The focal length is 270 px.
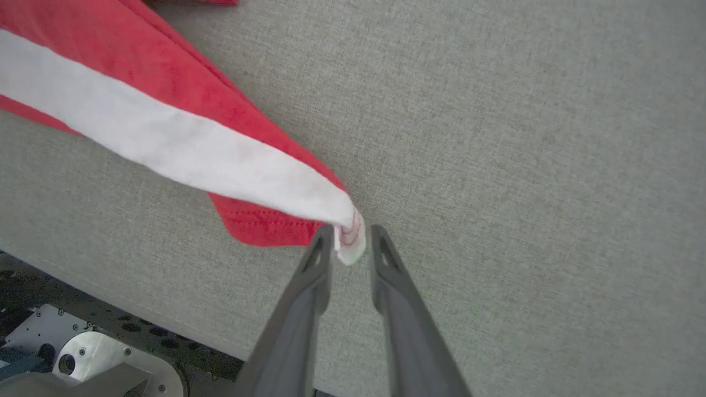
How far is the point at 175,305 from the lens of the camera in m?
0.144

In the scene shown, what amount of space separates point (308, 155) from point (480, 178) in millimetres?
89

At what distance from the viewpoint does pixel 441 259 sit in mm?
138

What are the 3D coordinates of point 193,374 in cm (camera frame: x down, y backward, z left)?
(19.3, -32.6, 19.7)

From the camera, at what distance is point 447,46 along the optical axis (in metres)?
0.144

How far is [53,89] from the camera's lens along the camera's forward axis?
12.6 centimetres

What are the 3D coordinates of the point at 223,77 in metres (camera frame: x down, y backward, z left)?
(-0.066, -0.126, 0.062)

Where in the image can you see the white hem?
(349, 237)

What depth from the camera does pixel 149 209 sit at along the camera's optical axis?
0.468 ft

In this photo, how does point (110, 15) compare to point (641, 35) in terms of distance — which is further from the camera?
point (641, 35)

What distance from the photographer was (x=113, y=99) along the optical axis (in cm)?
12.3

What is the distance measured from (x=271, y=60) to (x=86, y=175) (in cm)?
12.1

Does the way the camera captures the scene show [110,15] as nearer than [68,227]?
Yes

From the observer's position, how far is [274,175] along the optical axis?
12.2 cm

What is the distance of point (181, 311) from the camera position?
145 mm

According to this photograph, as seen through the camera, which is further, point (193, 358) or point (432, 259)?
point (193, 358)

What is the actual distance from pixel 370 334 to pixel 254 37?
0.168 metres

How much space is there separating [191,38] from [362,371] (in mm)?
198
